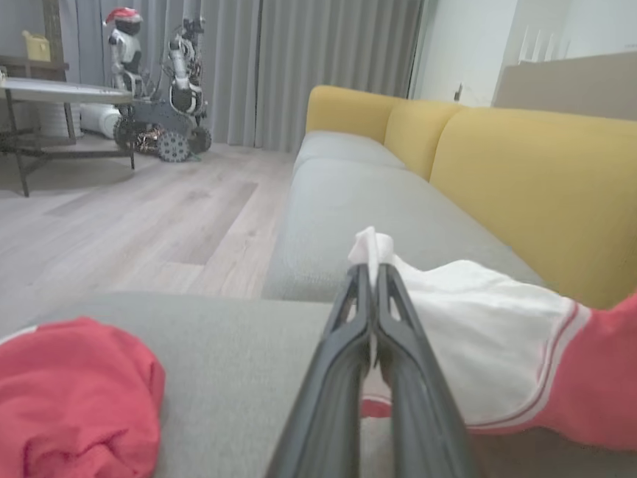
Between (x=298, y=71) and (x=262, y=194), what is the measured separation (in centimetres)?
176.7

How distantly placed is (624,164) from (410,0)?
130.39 inches

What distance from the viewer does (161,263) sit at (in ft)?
4.287

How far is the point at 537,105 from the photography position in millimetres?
1360

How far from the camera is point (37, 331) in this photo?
1.015ft

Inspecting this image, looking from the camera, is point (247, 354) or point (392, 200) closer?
point (247, 354)

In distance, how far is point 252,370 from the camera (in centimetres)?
34.6

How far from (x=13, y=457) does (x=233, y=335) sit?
20.3 centimetres

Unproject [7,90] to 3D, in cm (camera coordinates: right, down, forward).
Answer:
(-123.3, -59.0, 156.2)

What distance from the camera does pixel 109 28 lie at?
3.113 meters

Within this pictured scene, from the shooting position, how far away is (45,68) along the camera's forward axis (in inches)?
94.01

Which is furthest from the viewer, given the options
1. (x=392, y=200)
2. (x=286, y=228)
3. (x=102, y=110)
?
(x=102, y=110)

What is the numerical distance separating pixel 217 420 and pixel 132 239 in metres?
1.314

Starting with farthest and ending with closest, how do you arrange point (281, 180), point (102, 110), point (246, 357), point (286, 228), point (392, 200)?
1. point (102, 110)
2. point (281, 180)
3. point (392, 200)
4. point (286, 228)
5. point (246, 357)

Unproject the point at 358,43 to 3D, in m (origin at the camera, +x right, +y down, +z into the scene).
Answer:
(0.369, -1.809, 3.308)

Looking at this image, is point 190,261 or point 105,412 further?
point 190,261

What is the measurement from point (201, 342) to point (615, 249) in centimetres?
69.4

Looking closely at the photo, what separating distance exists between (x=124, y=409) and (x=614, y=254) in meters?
0.754

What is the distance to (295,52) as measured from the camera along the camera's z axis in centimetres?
335.0

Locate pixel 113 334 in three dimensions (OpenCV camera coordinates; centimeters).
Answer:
(-16.0, 7.5, 30.4)

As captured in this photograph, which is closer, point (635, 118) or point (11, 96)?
point (635, 118)

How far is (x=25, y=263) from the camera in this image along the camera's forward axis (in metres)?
1.222

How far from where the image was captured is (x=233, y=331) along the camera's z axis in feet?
1.330
